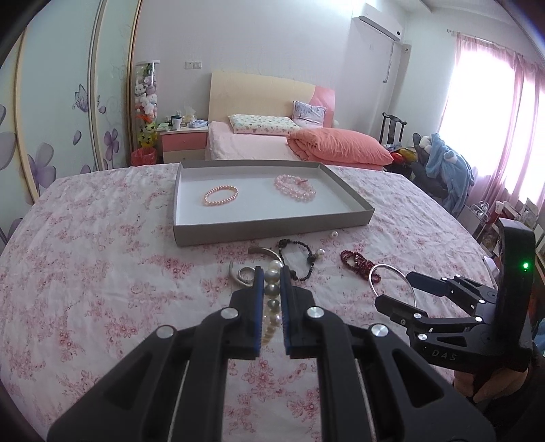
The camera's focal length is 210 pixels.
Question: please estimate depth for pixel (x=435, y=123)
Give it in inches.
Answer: ~74.1 inches.

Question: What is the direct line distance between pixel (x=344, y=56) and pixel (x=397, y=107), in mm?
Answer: ~1154 millimeters.

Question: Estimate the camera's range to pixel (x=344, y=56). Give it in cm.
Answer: ~190.6 centimeters.

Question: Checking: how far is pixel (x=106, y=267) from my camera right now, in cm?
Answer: ~19.9 centimeters.

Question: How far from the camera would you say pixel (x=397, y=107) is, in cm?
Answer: ~239.4 centimeters.

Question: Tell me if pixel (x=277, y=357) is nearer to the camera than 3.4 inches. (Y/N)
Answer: N.

